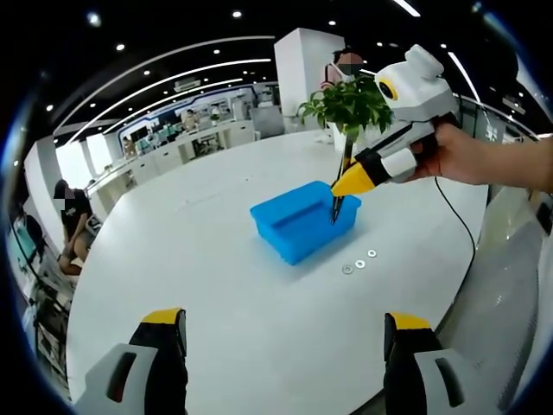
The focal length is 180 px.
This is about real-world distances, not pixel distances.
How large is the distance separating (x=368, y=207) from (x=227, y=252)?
12.32 inches

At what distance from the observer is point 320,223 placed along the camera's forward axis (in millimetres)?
352

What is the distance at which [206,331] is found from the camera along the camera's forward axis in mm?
201

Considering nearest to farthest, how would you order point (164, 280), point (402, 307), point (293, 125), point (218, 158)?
point (402, 307), point (164, 280), point (218, 158), point (293, 125)

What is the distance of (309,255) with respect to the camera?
0.294 meters

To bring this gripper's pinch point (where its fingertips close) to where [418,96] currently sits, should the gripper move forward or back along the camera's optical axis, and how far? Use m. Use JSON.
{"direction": "back", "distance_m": 0.018}

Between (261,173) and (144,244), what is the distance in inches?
16.74

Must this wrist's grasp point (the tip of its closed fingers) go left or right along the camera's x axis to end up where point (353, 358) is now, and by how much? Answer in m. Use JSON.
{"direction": "right", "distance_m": 0.074}

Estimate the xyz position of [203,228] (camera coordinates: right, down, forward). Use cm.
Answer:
(-18.9, 1.0, 38.5)

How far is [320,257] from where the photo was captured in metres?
0.289

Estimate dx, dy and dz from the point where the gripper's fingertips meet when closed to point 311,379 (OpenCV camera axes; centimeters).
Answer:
(2.4, 11.4, 3.0)

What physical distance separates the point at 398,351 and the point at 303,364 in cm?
15.0

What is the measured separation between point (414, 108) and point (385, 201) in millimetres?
309

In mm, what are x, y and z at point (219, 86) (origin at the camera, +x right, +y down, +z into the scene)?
(-1988, -4097, 4034)

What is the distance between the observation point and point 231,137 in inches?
94.14

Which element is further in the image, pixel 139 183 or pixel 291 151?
pixel 139 183

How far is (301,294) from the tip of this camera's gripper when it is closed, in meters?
0.132

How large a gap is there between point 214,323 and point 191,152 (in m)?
4.429

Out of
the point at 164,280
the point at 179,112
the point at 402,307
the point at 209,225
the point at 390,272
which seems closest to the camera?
the point at 402,307

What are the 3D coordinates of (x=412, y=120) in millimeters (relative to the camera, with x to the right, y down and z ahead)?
(133, -109, 135)

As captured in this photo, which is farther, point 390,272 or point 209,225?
point 209,225

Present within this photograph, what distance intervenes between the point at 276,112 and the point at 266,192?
2243mm

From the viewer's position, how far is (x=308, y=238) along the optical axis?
10.58 inches

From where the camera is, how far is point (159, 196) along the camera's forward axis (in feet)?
1.926

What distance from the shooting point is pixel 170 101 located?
358.3 centimetres

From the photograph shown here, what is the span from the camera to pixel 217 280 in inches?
10.66

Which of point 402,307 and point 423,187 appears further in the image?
point 423,187
